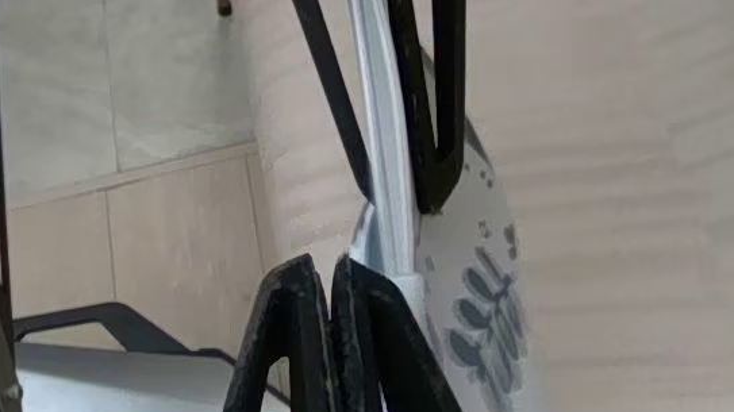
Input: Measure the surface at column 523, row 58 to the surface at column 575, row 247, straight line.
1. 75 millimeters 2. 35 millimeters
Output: 1
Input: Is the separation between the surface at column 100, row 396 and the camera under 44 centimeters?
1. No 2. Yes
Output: 1
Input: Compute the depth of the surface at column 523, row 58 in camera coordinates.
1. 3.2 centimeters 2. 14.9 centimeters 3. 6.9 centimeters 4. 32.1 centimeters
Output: 4
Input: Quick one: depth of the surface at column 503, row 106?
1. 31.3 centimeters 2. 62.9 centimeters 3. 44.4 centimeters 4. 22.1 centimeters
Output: 1
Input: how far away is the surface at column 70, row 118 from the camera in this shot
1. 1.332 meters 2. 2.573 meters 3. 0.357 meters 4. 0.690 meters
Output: 1
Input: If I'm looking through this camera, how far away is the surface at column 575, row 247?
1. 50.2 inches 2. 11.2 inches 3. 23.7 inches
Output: 2
